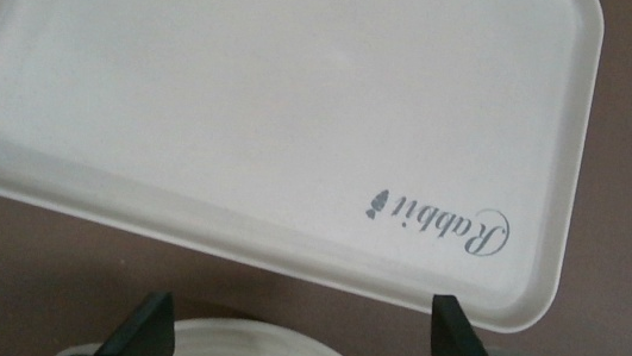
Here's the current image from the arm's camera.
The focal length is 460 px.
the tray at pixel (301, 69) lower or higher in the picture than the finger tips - higher
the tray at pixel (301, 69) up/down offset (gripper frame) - up by 10 cm
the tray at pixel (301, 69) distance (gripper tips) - 12 cm
